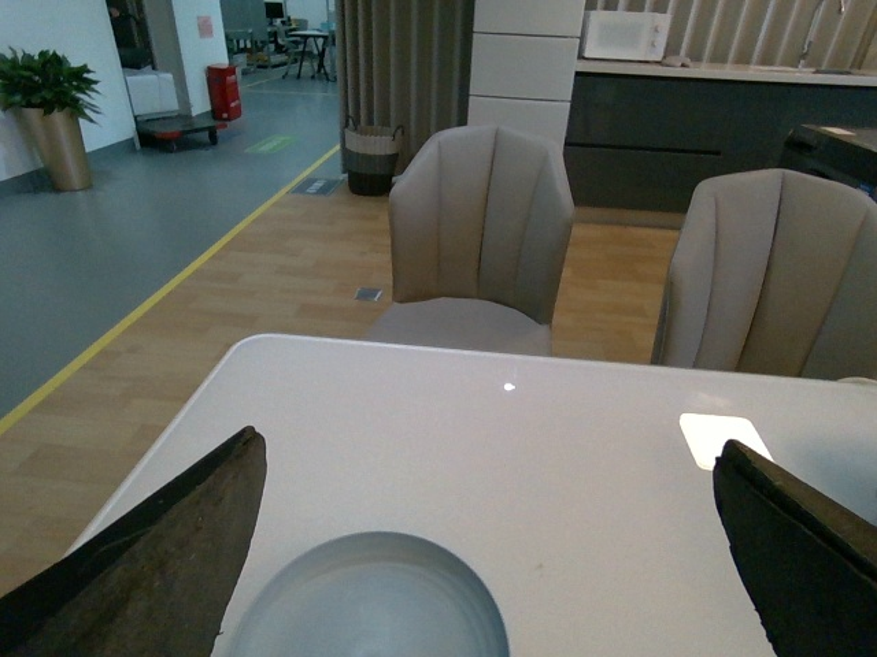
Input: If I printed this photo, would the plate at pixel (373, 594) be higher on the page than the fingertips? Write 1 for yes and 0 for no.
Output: 0
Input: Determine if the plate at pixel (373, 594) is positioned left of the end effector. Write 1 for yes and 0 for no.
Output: 1
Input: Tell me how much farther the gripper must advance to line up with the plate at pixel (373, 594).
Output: 20.4 centimetres
